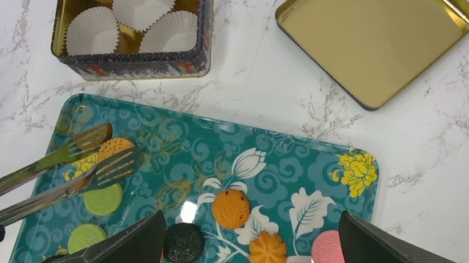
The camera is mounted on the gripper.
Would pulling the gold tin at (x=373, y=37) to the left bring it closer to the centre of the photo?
yes

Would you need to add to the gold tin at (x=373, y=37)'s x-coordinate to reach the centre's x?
no

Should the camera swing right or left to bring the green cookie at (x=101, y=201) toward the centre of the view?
left

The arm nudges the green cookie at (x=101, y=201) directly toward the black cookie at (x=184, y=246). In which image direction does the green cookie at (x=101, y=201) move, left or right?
right

